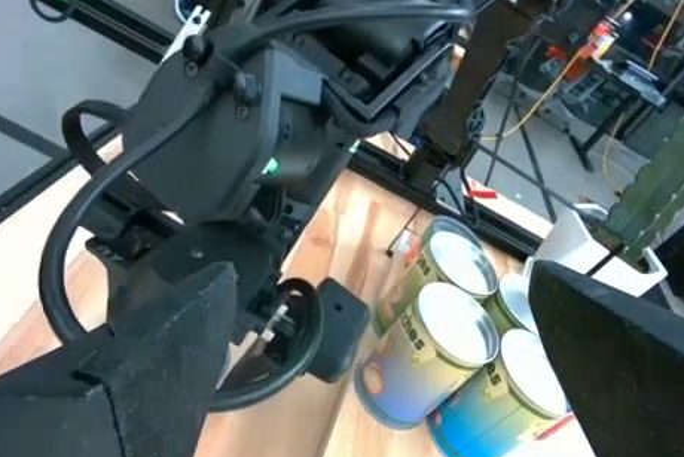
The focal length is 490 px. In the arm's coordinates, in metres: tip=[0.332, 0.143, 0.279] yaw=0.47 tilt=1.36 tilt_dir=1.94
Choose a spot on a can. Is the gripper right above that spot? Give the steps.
Can: at (436, 347)
Spot straight below the gripper: below the picture
Error right in the picture ≈ 0.122 m
Error up in the picture ≈ 0.136 m
Picture right, in the arm's axes = (cos(yaw), sin(yaw)) = (cos(0.47), sin(0.47)) = (0.892, 0.453)
Picture up, in the arm's axes = (-sin(yaw), cos(yaw)) = (-0.453, 0.892)
Move = error right × picture right + error up × picture up = 0.122 × (0.892, 0.453) + 0.136 × (-0.453, 0.892) = (0.047, 0.177) m
Target = tip + move = (0.332, 0.143) + (0.047, 0.177) = (0.379, 0.320) m
Length of the move = √(0.047² + 0.177²) = 0.183 m
Lined up (within 0.02 m)? 0.183 ≥ 0.02, so no
